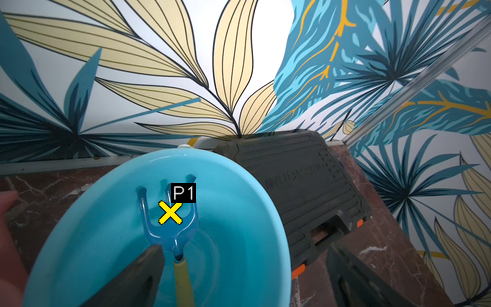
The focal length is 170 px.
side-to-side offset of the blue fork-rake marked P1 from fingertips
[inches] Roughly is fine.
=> left by 4
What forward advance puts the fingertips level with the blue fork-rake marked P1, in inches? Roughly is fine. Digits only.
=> 5
